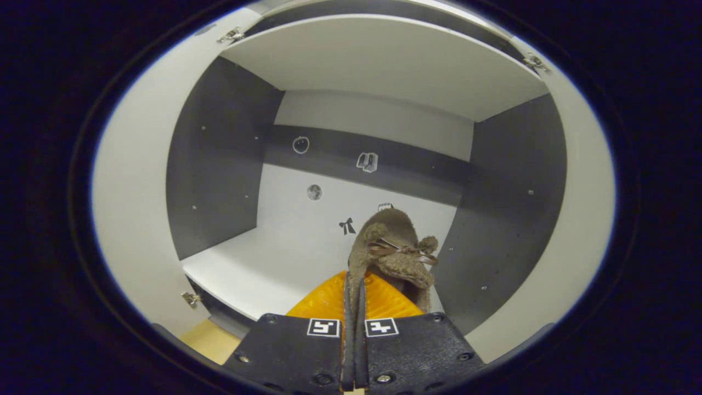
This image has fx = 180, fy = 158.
The camera is separated from point (329,108) by 14 in.
From the viewpoint of this photo, point (279,219) is 17 in away.
The z-distance from the camera to point (493,173) is 9 in.
The distance between the lens and point (284,78) is 11 in.
Out of point (468,251) and point (356,169), closest to the camera is point (468,251).
